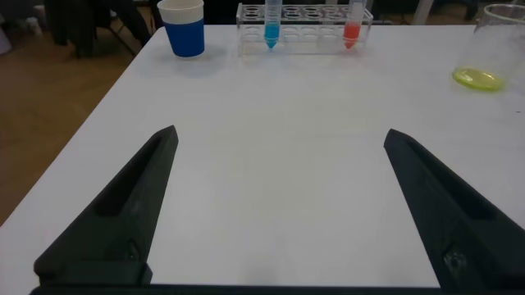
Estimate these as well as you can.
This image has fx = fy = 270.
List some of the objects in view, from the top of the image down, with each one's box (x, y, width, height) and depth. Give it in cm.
1. blue and white cup: [158, 0, 46, 57], 43.1 cm
2. test tube with blue liquid: [264, 0, 18, 49], 46.9 cm
3. test tube with red liquid: [343, 0, 24, 49], 45.7 cm
4. clear plastic tube rack: [236, 3, 137, 53], 57.3 cm
5. clear beaker: [453, 4, 72, 87], 36.5 cm

